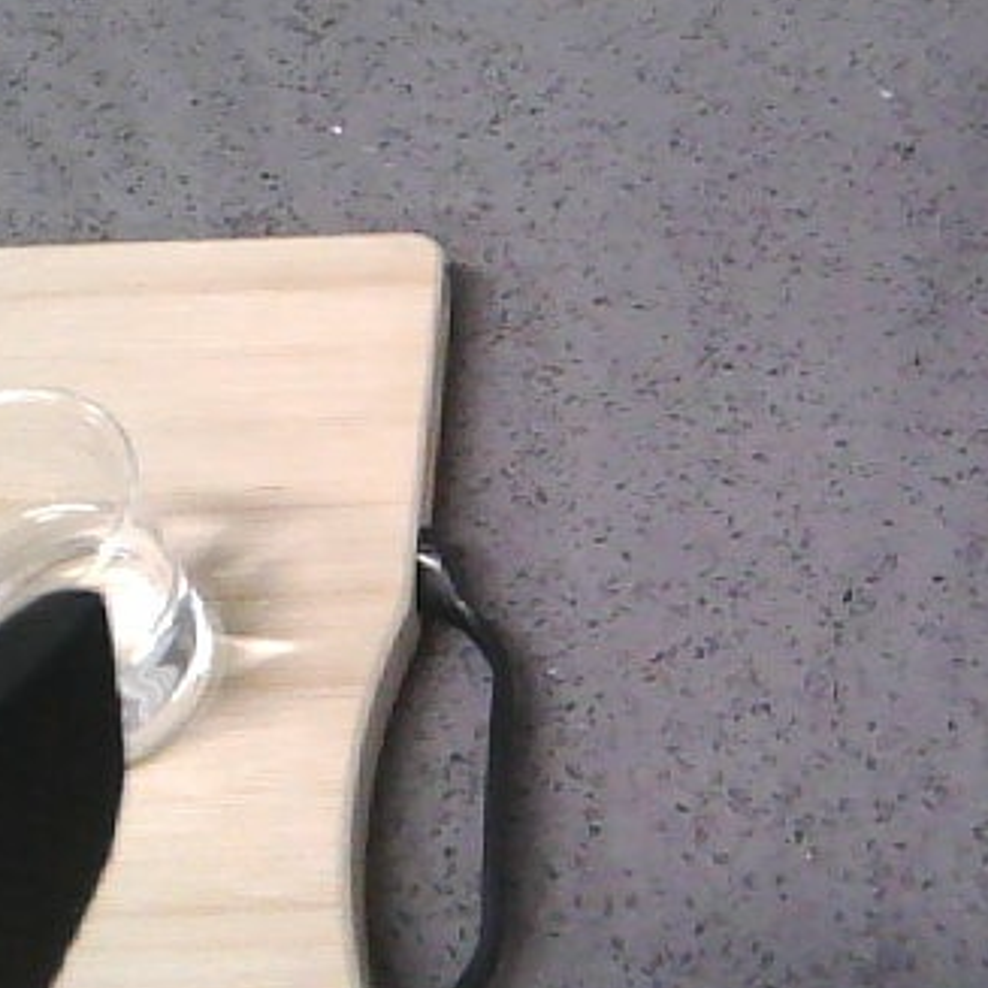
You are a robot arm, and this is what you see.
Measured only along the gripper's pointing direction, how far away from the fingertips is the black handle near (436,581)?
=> Roughly 16.6 centimeters
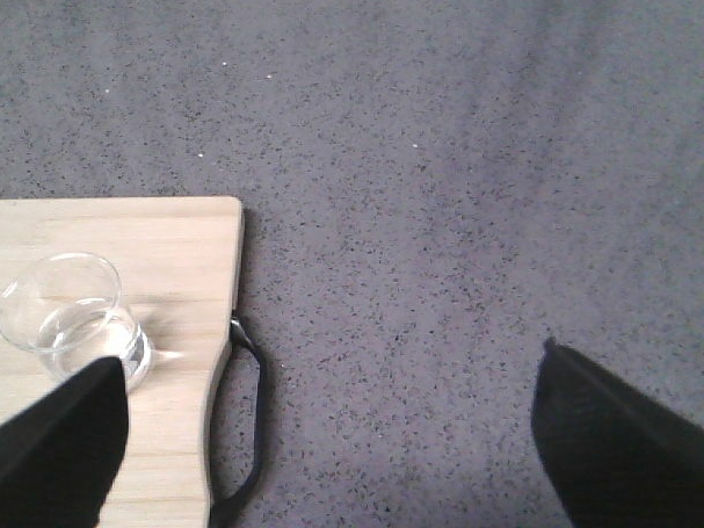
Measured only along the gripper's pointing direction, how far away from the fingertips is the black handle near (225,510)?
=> Roughly 9.2 centimeters
